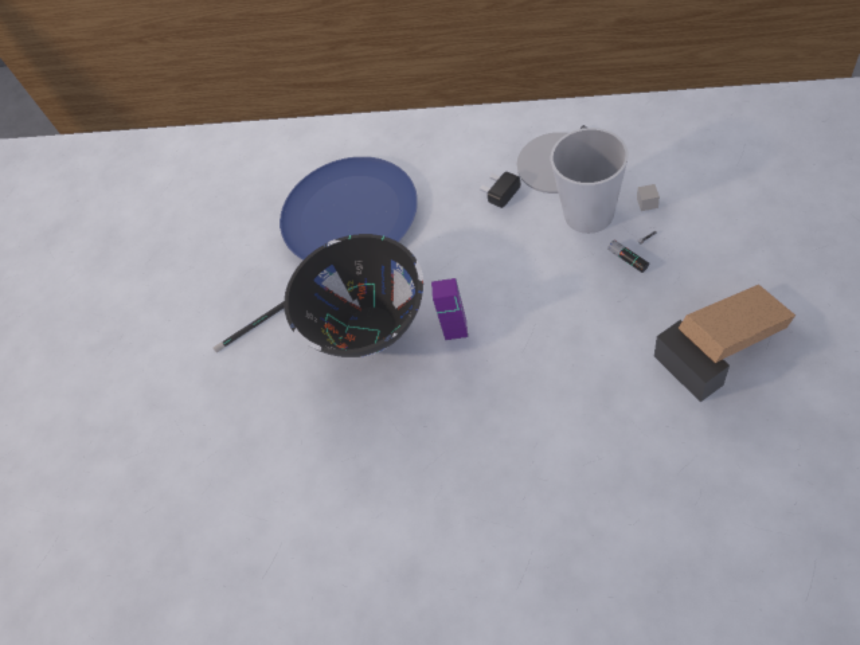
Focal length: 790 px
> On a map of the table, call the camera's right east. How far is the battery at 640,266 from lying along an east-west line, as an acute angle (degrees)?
48
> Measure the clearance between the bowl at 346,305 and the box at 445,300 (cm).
1
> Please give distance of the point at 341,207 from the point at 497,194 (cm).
21
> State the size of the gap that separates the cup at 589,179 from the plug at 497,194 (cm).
6
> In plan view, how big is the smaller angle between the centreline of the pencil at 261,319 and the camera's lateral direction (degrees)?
35
